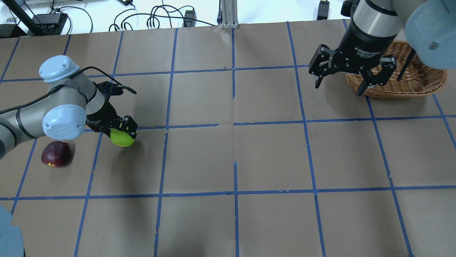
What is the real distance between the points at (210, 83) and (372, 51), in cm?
63.4
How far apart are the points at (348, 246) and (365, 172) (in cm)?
23.4
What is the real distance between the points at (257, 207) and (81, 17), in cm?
127.2
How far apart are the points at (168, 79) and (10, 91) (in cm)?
64.0
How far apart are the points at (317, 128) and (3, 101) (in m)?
1.213
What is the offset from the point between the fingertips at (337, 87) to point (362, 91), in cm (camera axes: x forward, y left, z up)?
-2.5, -4.1, -1.2
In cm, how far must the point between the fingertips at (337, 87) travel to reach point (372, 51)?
14.9
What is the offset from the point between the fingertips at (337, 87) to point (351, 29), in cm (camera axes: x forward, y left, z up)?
-14.0, 3.9, 7.4
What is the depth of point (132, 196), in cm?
79.8
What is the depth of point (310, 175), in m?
0.796
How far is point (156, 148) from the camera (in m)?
0.865
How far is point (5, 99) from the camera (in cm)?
98.9
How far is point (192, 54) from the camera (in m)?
1.029
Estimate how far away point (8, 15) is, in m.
1.277
